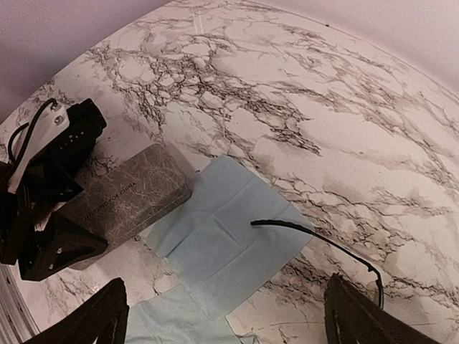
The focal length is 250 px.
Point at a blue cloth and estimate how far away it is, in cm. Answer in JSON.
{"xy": [222, 257], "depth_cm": 22.8}
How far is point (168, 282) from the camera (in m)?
0.22
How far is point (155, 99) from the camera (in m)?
0.35
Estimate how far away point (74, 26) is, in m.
0.46
